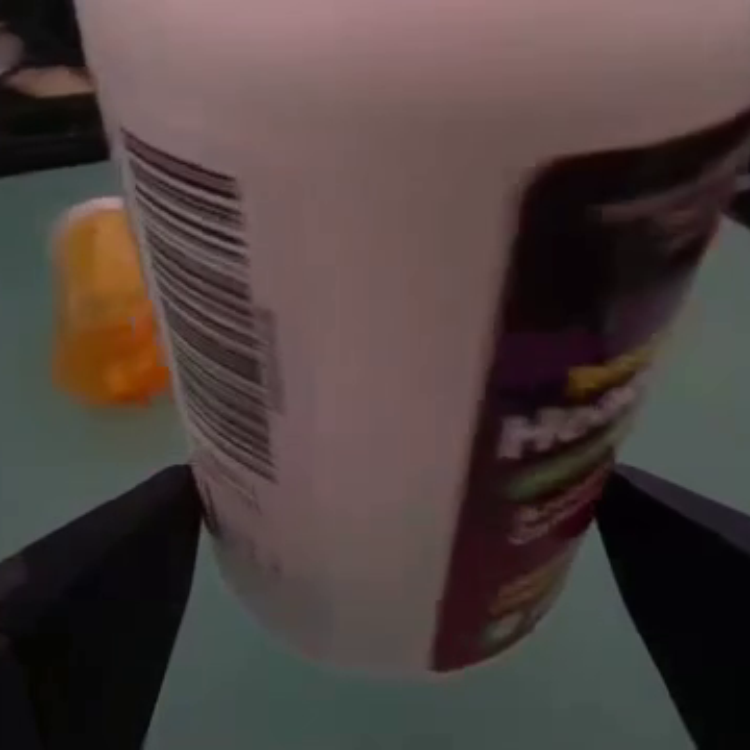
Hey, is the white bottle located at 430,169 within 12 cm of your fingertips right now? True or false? true
